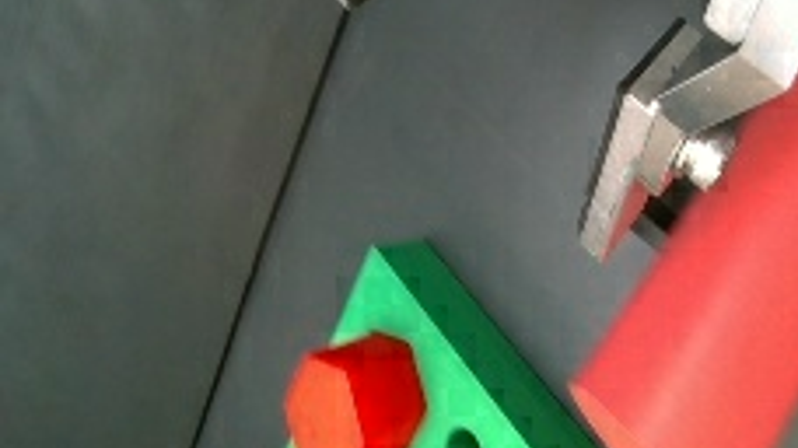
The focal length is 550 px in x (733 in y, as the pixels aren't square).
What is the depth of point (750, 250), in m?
0.171
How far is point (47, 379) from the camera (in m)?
0.432
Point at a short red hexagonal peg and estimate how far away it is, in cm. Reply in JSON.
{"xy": [351, 407], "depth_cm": 24.9}
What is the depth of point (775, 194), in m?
0.176
